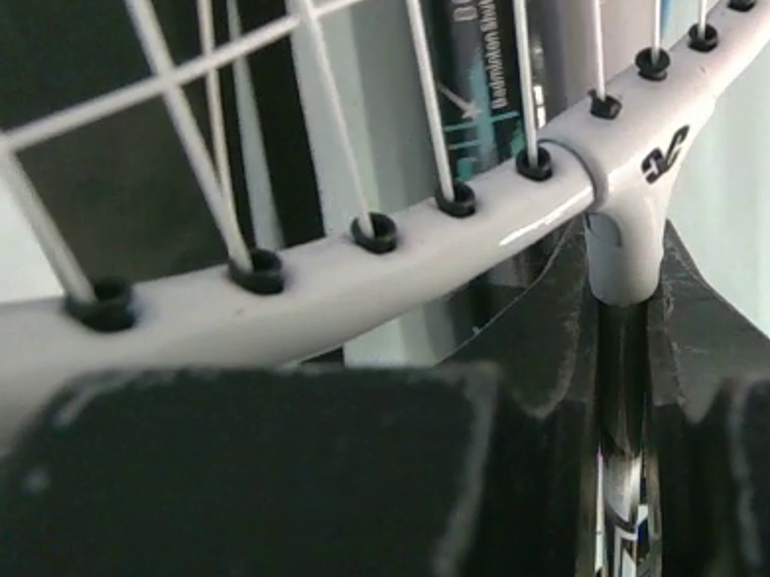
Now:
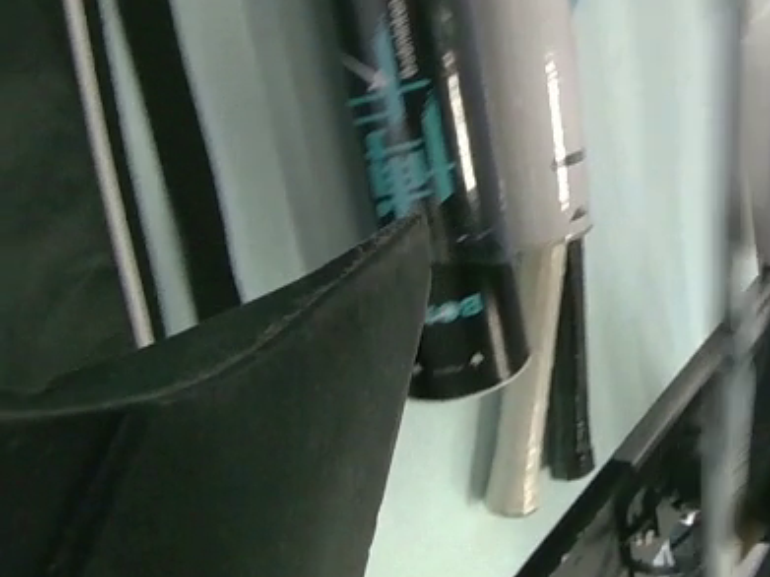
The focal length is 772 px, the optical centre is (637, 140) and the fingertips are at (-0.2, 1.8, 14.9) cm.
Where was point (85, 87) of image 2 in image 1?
[212, 109]
